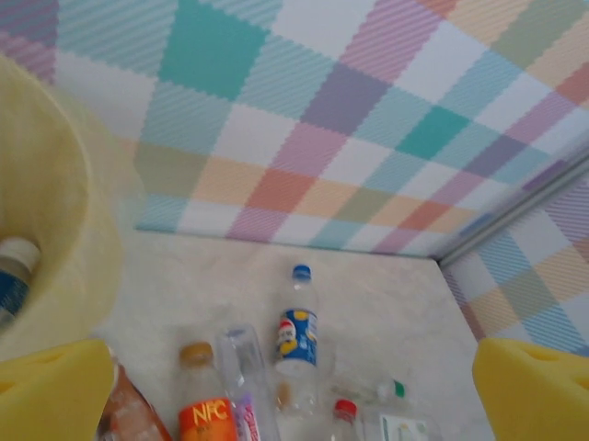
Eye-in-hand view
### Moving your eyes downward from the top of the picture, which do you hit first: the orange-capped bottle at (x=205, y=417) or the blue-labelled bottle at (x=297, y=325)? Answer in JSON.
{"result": "the blue-labelled bottle"}

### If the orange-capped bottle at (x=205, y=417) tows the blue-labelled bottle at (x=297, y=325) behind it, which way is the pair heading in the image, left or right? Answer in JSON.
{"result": "left"}

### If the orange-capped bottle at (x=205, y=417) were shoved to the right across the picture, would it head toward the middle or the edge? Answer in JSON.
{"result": "the middle"}

